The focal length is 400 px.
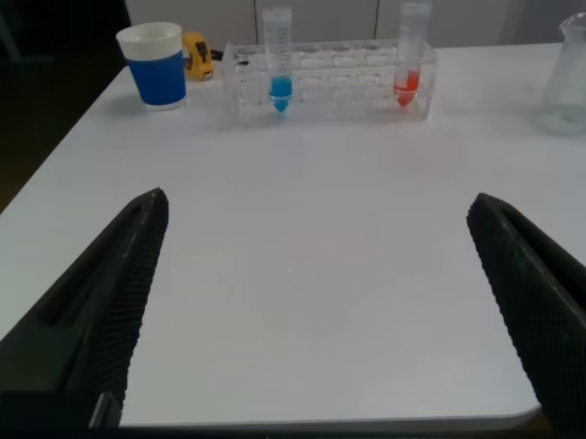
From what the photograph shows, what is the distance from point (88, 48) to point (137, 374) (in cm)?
337.1

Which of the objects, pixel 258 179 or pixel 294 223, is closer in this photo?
pixel 294 223

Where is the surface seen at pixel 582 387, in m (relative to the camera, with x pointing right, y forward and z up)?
(0.053, 0.073, -0.031)

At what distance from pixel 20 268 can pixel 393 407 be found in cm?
29.6

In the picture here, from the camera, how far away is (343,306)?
273 millimetres

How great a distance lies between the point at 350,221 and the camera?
1.111 feet

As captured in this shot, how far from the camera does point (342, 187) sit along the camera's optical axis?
14.79 inches

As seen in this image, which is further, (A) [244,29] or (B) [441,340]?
(A) [244,29]

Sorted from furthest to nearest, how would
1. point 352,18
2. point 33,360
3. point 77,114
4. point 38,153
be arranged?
point 77,114 → point 38,153 → point 352,18 → point 33,360

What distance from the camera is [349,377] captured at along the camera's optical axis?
23.5 centimetres

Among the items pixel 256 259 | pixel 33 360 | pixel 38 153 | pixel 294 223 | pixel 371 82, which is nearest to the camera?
pixel 33 360

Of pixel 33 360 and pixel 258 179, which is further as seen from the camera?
pixel 258 179

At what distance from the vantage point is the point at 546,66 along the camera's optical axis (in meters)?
0.577

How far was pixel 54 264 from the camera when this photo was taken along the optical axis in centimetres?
31.0

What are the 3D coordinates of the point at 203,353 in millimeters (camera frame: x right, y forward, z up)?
(-57, 248, -85)

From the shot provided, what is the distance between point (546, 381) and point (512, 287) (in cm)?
2.2

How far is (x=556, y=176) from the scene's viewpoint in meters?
0.380

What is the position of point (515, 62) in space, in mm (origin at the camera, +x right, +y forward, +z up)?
(331, 592, 233)

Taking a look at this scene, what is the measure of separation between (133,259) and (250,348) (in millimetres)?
177

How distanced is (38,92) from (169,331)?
2743 millimetres

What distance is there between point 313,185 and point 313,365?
18.3 cm

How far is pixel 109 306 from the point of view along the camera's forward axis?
0.078m

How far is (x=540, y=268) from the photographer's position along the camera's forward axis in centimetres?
8.7
